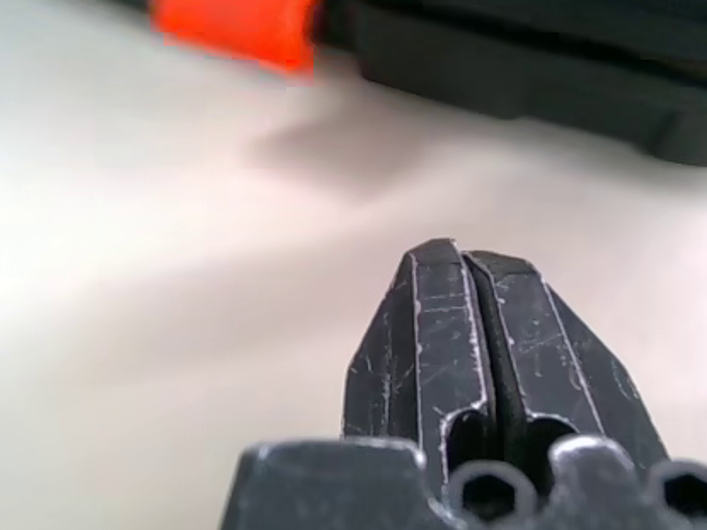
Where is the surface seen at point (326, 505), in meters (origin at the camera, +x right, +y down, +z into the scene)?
(-0.002, 0.016, 0.047)

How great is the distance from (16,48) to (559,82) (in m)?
0.135

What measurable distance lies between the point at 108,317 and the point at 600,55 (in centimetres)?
10.7

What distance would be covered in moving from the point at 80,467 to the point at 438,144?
97 mm

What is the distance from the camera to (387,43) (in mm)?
135

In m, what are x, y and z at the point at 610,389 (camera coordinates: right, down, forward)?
(0.026, 0.012, 0.065)

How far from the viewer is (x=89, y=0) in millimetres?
184

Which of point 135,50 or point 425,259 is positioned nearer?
point 425,259

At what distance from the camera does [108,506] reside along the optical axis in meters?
0.118

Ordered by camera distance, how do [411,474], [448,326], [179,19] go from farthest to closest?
[179,19] > [448,326] > [411,474]

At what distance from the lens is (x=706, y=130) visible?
13.0 centimetres

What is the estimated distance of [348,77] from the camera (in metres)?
0.163

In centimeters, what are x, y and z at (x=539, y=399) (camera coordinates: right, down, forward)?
(1.8, 1.3, 6.2)

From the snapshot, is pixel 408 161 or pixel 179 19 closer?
pixel 179 19

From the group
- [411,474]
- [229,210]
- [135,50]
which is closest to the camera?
[411,474]

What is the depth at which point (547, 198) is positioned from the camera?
147 millimetres

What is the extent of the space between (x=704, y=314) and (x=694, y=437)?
0.090ft

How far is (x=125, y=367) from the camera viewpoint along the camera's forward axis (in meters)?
0.131

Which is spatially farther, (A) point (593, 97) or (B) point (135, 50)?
(B) point (135, 50)

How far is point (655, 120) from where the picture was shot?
0.438 feet

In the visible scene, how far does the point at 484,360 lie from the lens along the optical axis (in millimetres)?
67

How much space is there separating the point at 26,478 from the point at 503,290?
9.2 cm
